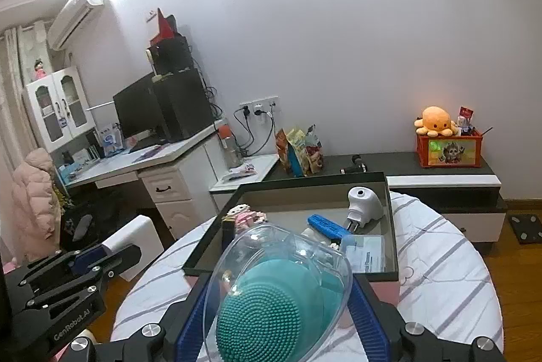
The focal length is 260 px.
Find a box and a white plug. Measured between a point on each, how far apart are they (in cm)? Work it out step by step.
Box: at (434, 151), depth: about 104.5 cm
White plug: at (364, 203), depth: about 37.9 cm
Gap in the image plane: about 65.5 cm
Depth gap = 104.5 - 37.9 = 66.6 cm
Straight-line distance = sqrt(gap in the image plane^2 + depth gap^2) = sqrt(65.5^2 + 66.6^2) = 93.4 cm
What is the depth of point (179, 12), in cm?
118.2
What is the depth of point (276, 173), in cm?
142.4
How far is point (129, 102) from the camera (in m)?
1.49
